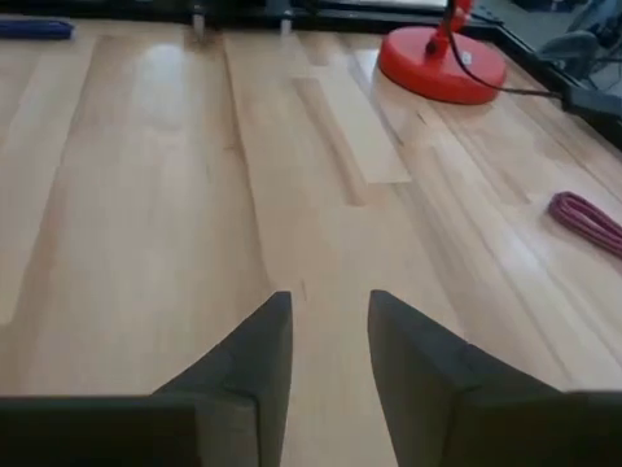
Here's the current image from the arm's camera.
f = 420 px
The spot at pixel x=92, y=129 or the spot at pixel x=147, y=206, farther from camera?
the spot at pixel x=92, y=129
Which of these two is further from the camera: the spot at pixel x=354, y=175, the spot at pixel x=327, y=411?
the spot at pixel x=354, y=175
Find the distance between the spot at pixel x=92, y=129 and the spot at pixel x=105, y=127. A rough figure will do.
around 1 cm
